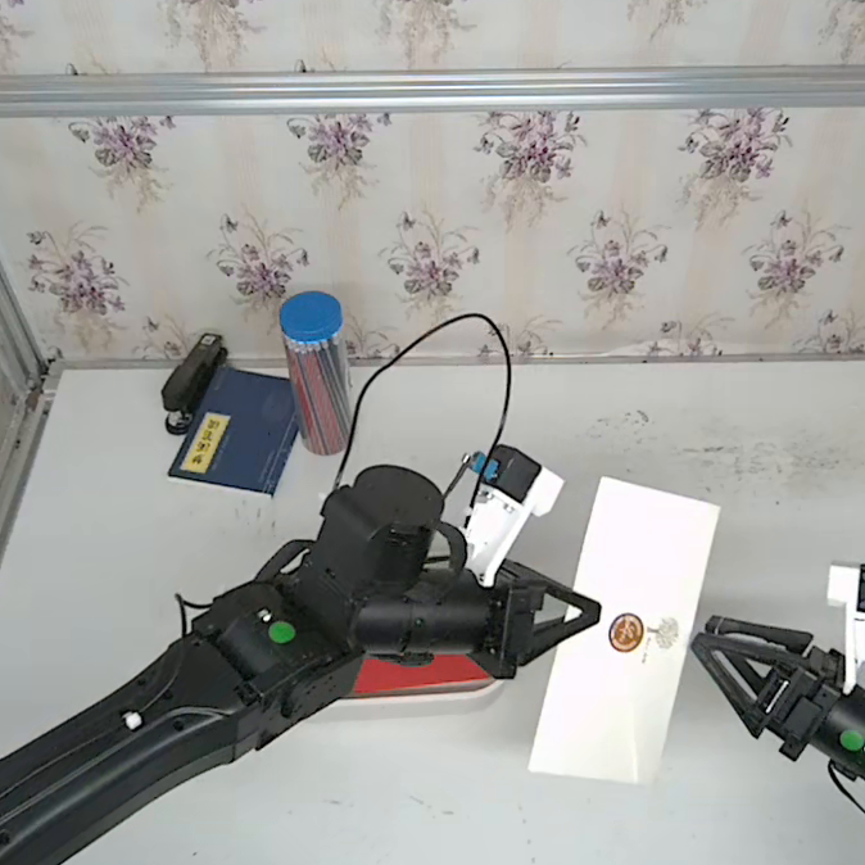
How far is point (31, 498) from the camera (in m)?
1.114
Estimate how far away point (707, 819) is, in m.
0.863
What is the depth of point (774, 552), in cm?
110.7
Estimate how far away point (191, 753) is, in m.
0.496
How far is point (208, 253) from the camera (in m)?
1.149
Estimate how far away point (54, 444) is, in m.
1.153
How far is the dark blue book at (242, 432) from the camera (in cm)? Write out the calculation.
True size ≈ 13.0 cm
Edge pixels: (194, 415), (289, 450)
Size in pixels = √((289 − 194)² + (450 − 415)²) = 101 px
Focal length ≈ 940 px
Depth = focal length × true size / size in pixels = 940 × 13.0 / 101 = 121.0 cm
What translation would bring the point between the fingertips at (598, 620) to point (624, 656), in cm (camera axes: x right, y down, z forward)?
2.2, 3.0, 1.7
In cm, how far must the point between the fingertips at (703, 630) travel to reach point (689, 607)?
4.1
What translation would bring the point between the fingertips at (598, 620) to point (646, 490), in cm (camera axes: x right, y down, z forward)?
3.7, -9.3, 1.4
